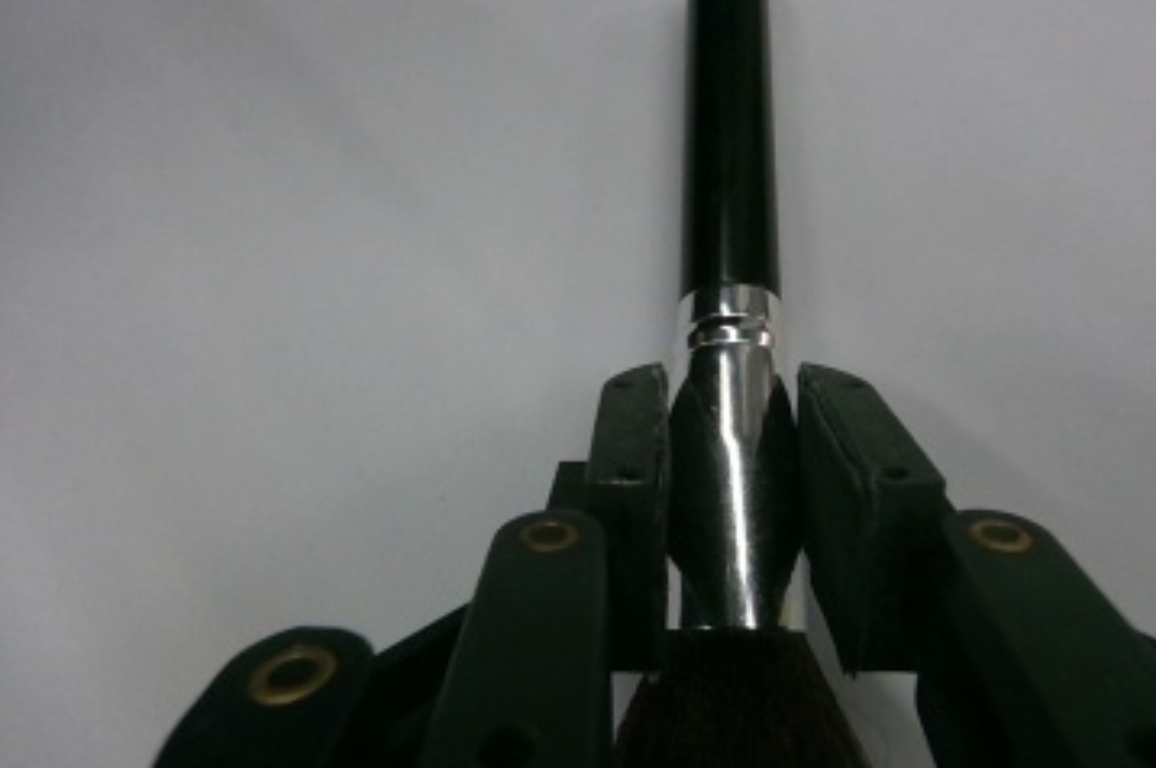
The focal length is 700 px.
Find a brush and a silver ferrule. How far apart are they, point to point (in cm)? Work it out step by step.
Brush: pixel (734, 708), depth ≈ 7.1 cm
Silver ferrule: pixel (731, 517), depth ≈ 8.2 cm
Difference across the image ≈ 1.7 cm
Depth difference = 8.2 - 7.1 = 1.1 cm
Total distance = √(difference across the image² + depth difference²) = √(1.7² + 1.1²) = 2.0 cm
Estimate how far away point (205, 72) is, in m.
0.152
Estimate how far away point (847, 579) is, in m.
0.075
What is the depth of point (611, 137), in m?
0.142
